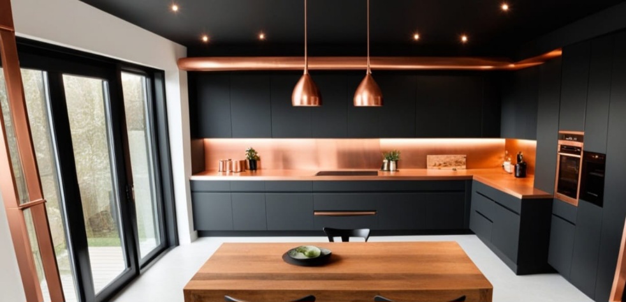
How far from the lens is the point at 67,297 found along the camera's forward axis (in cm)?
273

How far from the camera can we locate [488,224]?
4.01 meters

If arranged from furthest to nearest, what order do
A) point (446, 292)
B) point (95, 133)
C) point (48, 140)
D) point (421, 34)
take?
point (421, 34) → point (95, 133) → point (48, 140) → point (446, 292)

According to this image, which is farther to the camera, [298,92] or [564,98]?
[564,98]

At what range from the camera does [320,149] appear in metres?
5.07

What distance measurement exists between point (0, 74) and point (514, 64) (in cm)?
500

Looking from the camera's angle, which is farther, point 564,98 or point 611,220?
point 564,98

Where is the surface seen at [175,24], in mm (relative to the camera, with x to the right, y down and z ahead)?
(-1428, -1312, 3330)

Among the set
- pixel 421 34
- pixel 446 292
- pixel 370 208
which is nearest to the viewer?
pixel 446 292

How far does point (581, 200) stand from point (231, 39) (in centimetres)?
411

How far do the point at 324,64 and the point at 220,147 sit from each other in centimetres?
217

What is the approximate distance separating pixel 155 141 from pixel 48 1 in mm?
2114

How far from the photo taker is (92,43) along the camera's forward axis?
2711 millimetres

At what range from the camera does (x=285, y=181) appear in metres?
4.45

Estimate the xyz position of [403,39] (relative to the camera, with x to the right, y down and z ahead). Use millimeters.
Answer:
(1151, -1405, 4059)

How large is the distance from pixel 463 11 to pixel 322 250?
2450mm

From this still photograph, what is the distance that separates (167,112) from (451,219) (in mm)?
4132

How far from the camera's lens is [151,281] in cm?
345

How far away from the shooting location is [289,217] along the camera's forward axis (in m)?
4.52

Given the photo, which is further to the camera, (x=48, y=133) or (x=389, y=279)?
(x=48, y=133)

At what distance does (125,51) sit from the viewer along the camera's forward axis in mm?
3164

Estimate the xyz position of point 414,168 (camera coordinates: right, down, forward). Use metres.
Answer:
(1.59, 0.27, 5.06)

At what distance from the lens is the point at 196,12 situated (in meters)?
2.95
